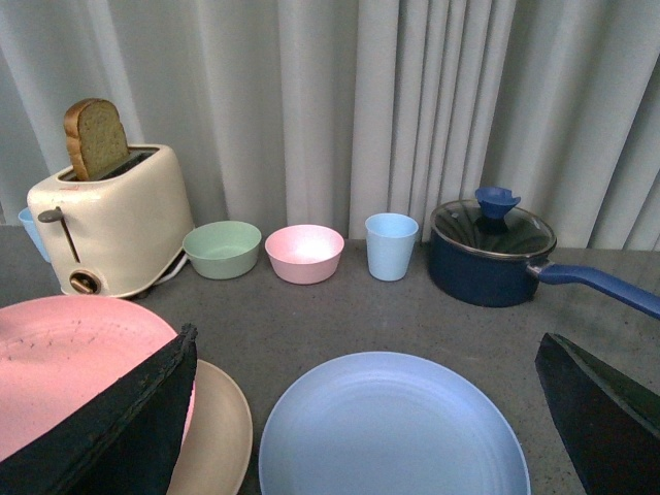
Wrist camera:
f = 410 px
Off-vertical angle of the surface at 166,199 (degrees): 5
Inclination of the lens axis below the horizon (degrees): 31
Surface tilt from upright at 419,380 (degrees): 60
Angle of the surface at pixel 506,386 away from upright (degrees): 90
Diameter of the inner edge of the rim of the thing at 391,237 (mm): 69
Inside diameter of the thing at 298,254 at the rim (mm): 108
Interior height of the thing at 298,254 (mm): 40
